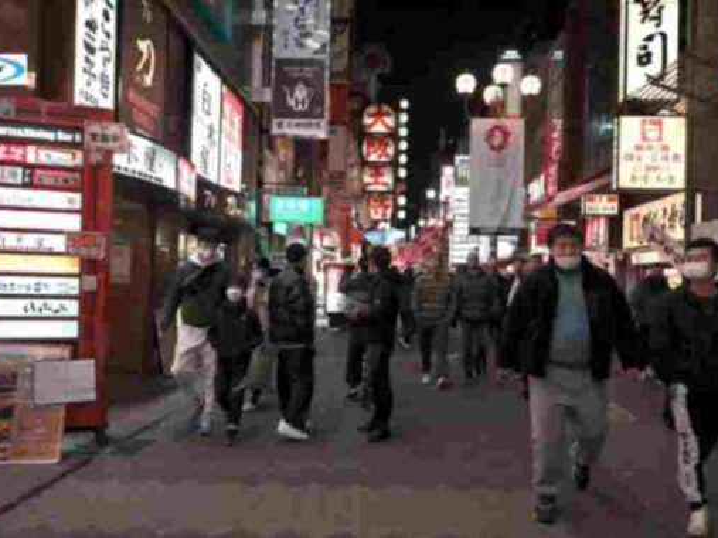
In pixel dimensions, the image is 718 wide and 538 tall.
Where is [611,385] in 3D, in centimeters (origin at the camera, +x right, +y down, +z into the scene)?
(365, 169, 1635)

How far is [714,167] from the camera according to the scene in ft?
79.3

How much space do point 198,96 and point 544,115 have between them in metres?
38.6

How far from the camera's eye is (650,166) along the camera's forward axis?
2530cm

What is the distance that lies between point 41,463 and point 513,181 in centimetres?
1696

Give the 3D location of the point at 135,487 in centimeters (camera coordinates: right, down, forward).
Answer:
(-160, 157, 803)

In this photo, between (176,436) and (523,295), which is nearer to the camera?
(523,295)

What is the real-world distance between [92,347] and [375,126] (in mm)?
52268

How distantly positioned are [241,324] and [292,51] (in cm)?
1489

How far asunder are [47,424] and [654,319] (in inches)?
189

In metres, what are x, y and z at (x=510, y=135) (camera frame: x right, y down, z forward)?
(3.29, -2.91, 24.50)

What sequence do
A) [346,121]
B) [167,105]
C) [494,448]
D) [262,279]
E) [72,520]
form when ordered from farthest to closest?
[346,121], [167,105], [262,279], [494,448], [72,520]

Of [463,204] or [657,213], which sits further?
[463,204]

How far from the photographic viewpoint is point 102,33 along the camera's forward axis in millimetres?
12948

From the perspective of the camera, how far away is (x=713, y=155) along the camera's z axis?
24252 millimetres

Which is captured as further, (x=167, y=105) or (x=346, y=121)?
(x=346, y=121)

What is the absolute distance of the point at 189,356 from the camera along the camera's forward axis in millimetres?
10652

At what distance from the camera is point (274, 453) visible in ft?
31.9

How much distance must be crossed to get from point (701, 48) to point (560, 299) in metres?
19.0

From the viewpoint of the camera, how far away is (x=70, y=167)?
9543mm

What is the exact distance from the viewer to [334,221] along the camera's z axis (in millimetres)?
56769

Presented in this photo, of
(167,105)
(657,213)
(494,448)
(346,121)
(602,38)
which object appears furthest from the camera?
(346,121)

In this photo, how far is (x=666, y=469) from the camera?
30.4 ft
